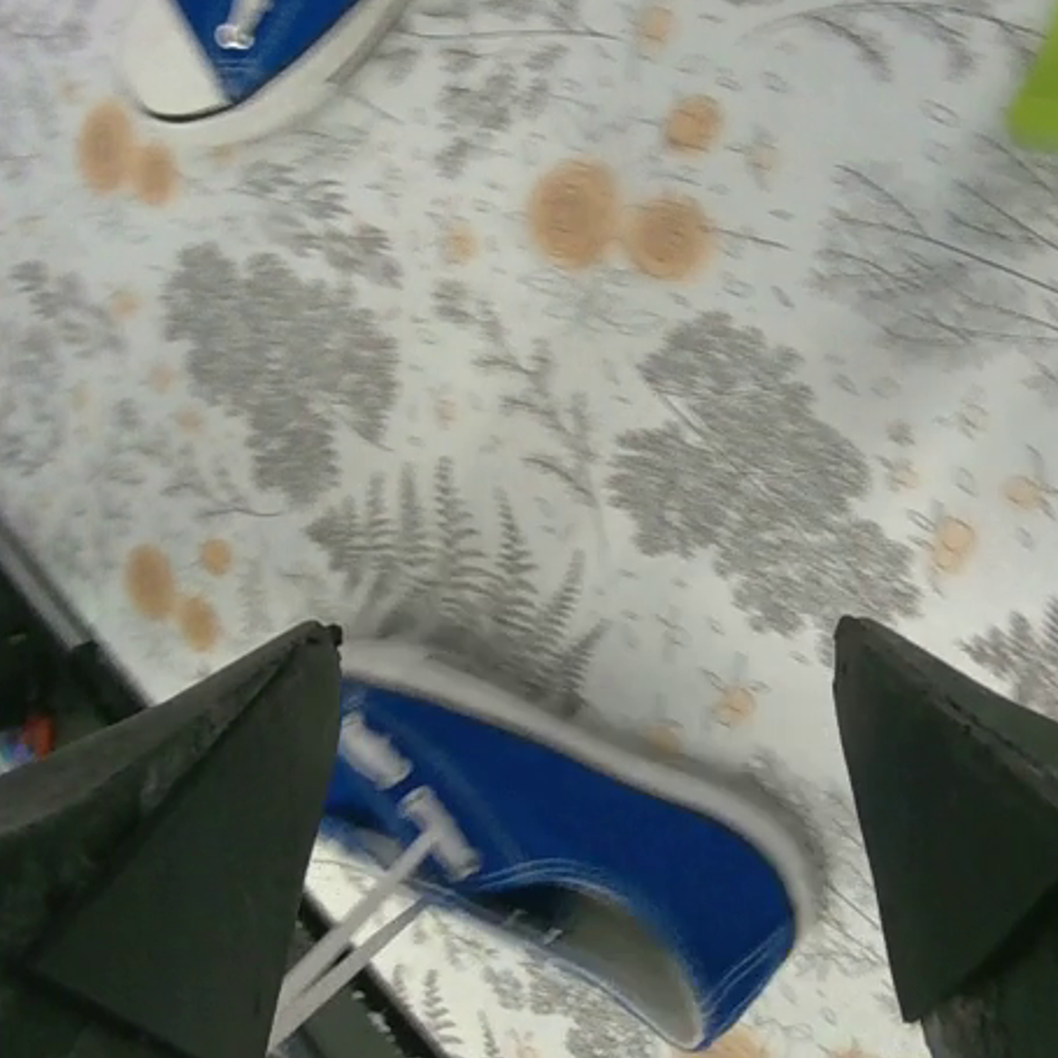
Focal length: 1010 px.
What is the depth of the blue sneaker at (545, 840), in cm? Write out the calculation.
Real size ≈ 7.7 cm
Edges: (496, 924), (604, 740)
Size in pixels = √((604 − 496)² + (924 − 740)²) = 213 px
Distance = focal length × real size ÷ size in pixels = 1010 × 7.7 ÷ 213 = 36.5 cm
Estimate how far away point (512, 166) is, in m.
0.383
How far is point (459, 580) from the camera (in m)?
0.418
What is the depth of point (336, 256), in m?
0.434
